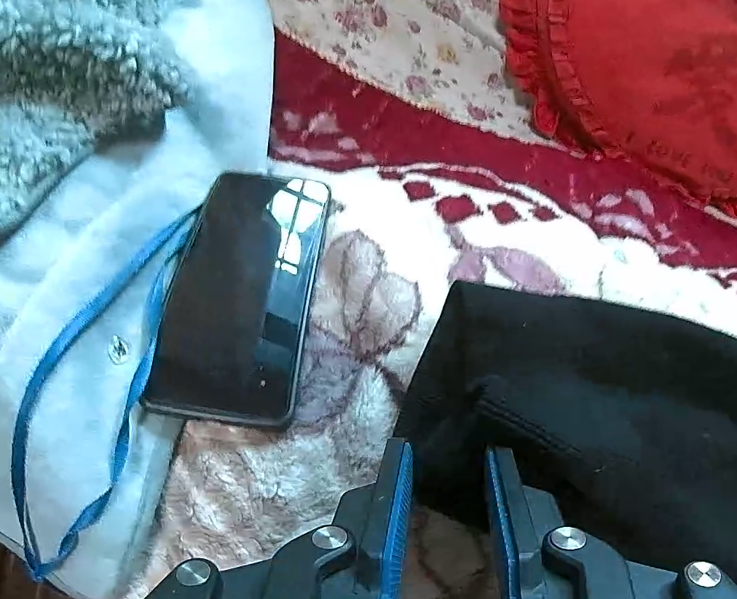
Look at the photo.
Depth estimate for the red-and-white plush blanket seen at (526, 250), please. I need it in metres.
0.256 m
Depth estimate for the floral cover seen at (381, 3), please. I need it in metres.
0.450 m
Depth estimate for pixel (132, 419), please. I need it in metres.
0.176 m
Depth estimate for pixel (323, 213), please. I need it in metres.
0.267 m
